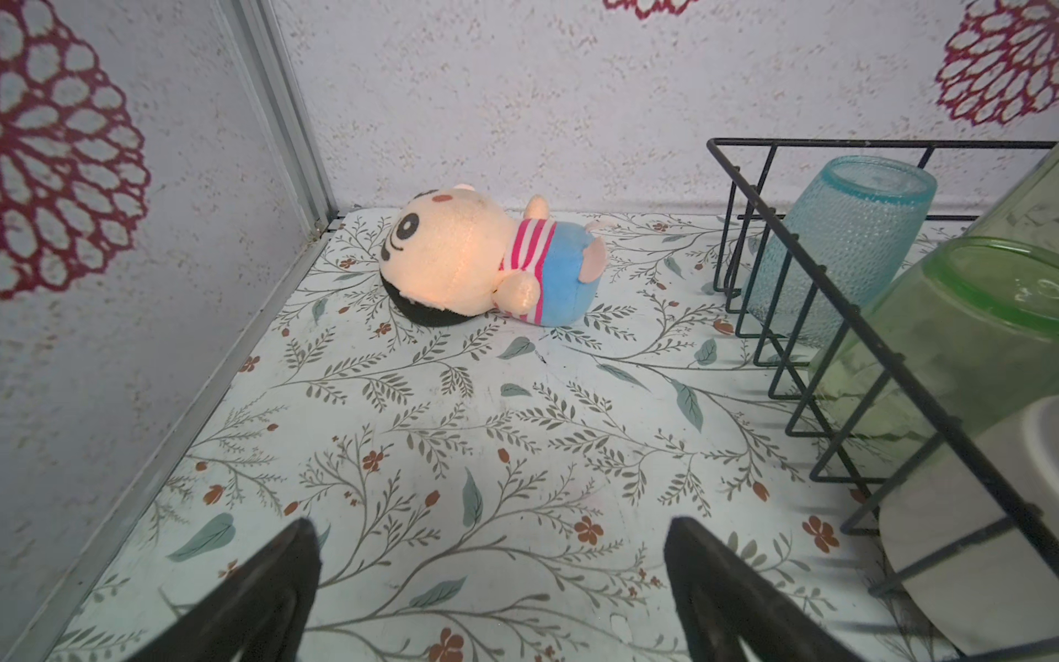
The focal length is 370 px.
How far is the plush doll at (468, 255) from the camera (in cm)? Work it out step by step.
Real size ≈ 15.9 cm
Endpoints: (379, 255), (606, 255)
Size in the image = 606 - 379 = 227 px
Distance from the camera = focal length * real size / size in the image = 370 * 15.9 / 227 = 25.9 cm
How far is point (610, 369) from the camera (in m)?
0.284
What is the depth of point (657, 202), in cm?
46.4
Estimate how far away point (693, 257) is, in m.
0.374
